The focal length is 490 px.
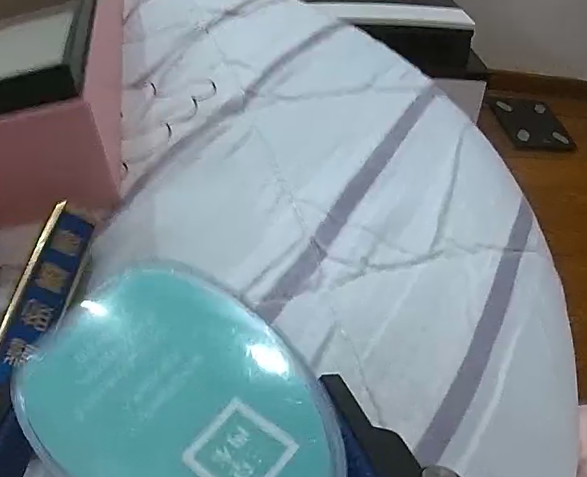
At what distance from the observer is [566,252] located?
1127 mm

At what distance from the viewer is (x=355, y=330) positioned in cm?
13.7

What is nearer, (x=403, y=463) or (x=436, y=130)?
(x=403, y=463)

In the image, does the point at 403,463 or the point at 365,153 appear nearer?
the point at 403,463

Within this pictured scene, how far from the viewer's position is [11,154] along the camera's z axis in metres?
0.140

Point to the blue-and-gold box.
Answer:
(41, 319)

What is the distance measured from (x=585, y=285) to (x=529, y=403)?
1152mm

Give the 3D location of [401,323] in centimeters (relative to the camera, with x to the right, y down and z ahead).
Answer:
(3.2, 2.4, 13.9)

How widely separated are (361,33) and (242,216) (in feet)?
0.531

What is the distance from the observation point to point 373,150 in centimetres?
19.0

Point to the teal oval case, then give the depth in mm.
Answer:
[173, 415], 87 mm

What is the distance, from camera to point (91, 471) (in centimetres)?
7.8

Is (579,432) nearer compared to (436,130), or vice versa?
(579,432)

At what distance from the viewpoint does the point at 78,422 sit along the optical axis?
0.273 ft

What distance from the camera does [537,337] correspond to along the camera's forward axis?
139 mm

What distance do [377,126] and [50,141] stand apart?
0.420 ft

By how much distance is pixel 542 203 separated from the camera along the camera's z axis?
123.3 cm

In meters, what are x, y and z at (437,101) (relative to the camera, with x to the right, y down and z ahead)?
(0.070, -0.063, 0.220)

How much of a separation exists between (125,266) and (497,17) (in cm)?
163.5
